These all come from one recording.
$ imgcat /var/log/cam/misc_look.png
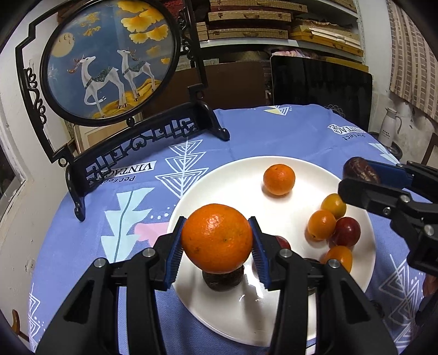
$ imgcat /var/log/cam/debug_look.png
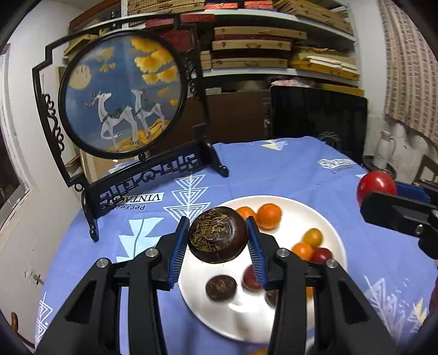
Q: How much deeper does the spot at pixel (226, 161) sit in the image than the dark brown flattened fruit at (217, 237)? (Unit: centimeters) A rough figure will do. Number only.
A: 42
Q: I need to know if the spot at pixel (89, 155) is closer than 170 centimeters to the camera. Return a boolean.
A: True
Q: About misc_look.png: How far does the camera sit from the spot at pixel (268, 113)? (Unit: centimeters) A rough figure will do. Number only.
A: 48
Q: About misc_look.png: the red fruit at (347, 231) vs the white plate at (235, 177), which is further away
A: white plate
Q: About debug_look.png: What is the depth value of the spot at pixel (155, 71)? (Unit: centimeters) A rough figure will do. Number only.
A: 30
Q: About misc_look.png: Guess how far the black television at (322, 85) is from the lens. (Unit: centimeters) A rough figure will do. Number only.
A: 83
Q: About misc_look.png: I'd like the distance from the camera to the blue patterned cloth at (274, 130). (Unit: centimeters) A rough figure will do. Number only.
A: 39
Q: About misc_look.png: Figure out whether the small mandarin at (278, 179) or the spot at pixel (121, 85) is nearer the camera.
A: small mandarin at (278, 179)
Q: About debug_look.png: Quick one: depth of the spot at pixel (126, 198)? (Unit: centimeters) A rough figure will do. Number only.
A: 41
